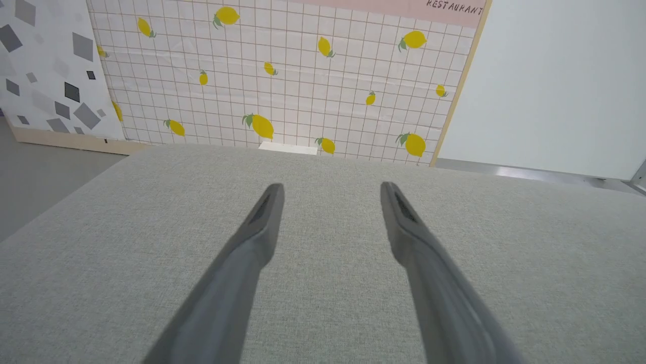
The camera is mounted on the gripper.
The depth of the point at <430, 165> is 96.0 cm.
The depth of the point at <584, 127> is 104.4 cm.
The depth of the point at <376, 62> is 79.8 cm.
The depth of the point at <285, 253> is 24.0 cm.
